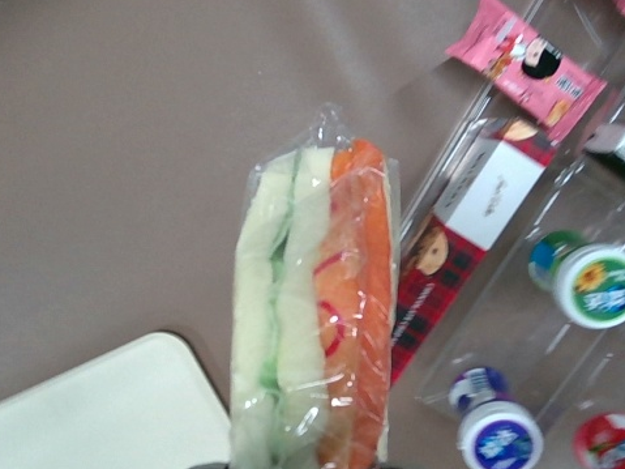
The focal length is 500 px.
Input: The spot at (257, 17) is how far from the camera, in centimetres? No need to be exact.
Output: approximately 49cm
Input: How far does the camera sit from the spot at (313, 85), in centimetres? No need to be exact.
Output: approximately 49cm
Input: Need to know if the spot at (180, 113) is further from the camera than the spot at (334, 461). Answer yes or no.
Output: yes
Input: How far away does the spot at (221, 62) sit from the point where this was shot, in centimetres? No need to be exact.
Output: approximately 50cm
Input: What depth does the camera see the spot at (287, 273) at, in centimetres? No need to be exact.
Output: approximately 13cm
